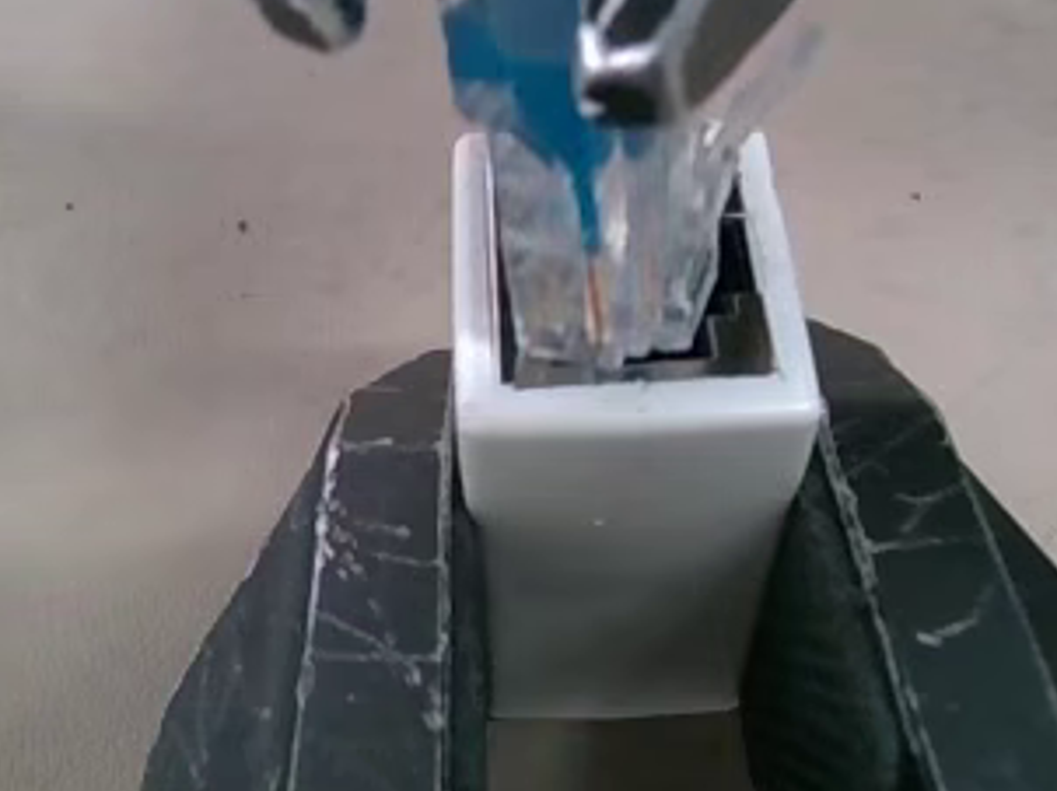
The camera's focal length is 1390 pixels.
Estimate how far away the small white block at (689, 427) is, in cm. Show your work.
Physical size ≈ 1.8 cm
Endpoints: (456, 427), (817, 427)
Size in the image = 817 - 456 = 361 px
Distance from the camera = focal length · physical size / size in the image = 1390 · 1.8 / 361 = 6.9 cm
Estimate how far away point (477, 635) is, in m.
0.07
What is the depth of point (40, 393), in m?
0.10
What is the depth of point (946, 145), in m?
0.11
